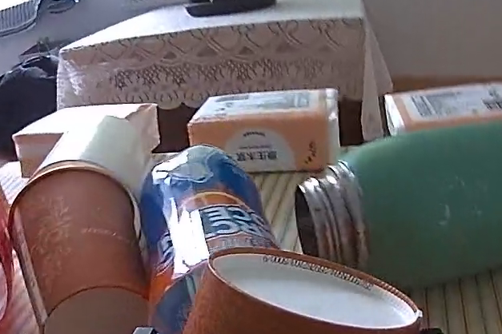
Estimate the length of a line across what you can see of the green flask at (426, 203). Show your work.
True span ≈ 7.2 cm
Endpoints: (411, 133), (443, 281)
Span in the image = √((443 - 411)² + (281 - 133)²) = 151 px
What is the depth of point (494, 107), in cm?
32.5
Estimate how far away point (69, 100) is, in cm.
109.2
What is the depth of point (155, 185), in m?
0.245
